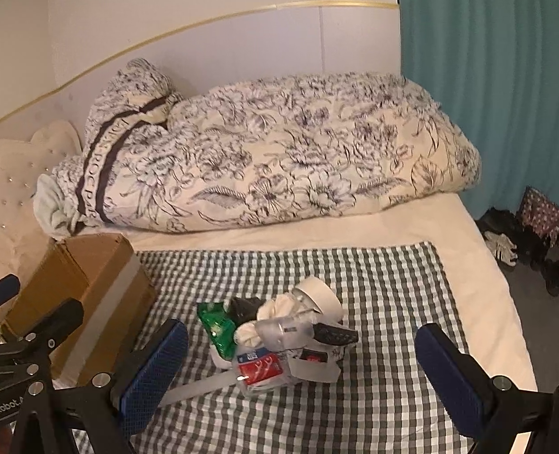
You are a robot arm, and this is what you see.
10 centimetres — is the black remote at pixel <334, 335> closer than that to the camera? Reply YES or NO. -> NO
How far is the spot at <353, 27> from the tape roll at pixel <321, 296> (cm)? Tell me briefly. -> Roughly 109.6 centimetres.
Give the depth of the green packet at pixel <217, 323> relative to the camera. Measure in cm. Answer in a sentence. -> Its depth is about 33.7 centimetres.
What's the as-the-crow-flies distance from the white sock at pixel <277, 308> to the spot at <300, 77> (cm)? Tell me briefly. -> 71.1 centimetres
